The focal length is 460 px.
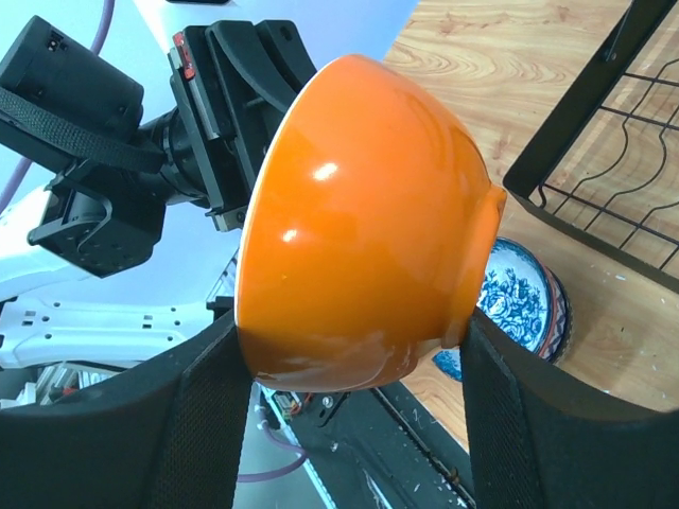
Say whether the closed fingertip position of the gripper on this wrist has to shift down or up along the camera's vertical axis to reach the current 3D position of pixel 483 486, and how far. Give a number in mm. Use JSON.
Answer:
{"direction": "down", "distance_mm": 37}

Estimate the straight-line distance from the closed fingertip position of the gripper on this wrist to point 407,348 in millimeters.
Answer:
29

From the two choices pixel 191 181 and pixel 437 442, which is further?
pixel 437 442

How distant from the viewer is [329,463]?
528mm

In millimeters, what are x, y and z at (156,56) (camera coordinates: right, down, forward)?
(-256, -280, 664)

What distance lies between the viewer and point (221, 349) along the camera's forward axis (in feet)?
0.359

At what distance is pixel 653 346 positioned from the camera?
34.0cm

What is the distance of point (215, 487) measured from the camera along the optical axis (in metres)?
0.107

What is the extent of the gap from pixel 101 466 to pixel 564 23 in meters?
0.615

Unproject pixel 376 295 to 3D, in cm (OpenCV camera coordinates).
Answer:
(0.9, 1.0, 11.4)

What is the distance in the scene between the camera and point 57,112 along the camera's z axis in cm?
24.9

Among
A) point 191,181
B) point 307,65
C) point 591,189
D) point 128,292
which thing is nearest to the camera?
point 307,65

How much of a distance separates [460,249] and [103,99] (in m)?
0.227

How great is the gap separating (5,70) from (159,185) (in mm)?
93

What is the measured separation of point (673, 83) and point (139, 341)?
1.881 ft

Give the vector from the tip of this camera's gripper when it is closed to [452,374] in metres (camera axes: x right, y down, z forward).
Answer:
(0.086, 0.080, 0.219)

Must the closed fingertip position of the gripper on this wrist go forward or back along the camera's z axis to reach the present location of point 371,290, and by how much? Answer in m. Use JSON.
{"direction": "back", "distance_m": 0.036}

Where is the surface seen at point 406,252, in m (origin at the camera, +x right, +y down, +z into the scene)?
(0.017, 0.000, 0.114)

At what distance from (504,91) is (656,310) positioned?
31.7 centimetres

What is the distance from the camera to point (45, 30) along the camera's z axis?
0.240 metres

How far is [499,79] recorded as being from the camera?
555 mm

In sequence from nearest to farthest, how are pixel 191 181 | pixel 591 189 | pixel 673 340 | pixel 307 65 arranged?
pixel 307 65, pixel 191 181, pixel 673 340, pixel 591 189

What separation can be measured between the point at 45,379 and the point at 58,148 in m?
0.488

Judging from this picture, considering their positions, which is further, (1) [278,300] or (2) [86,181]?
(2) [86,181]

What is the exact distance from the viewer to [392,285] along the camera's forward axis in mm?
114

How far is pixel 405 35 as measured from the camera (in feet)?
2.396

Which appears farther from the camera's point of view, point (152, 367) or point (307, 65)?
point (307, 65)
